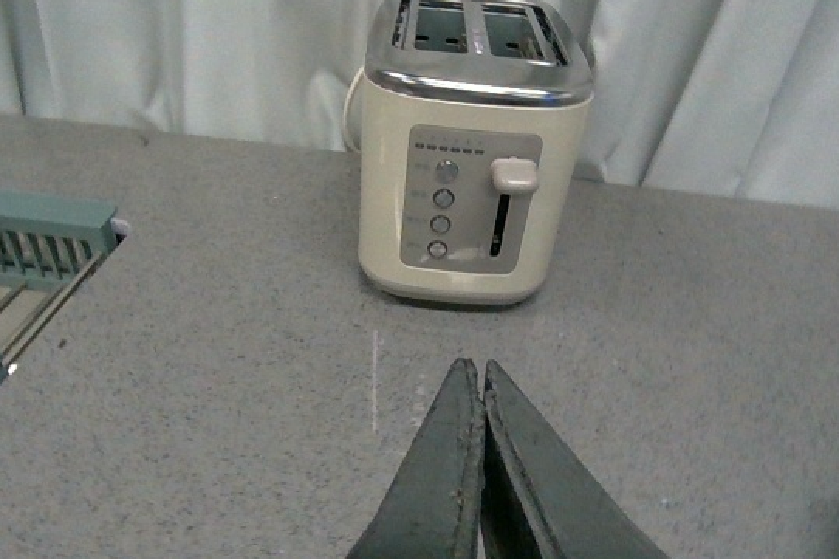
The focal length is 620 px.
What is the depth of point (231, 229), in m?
0.554
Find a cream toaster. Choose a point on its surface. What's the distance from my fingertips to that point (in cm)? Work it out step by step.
Where the fingertips would meet: pixel (463, 398), depth ≈ 10.2 cm
Cream toaster: pixel (477, 87), depth ≈ 37.3 cm
Forward = object depth − fingertip depth = 37.3 − 10.2 = 27.1 cm
Right of the fingertips ≈ 3.2 cm
Down from the fingertips ≈ -13.0 cm
Distance = √(forward² + right² + down²) = √(27.1² + 3.2² + (-13.0)²) = 30.2 cm
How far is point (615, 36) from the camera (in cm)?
56.4
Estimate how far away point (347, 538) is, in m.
0.325
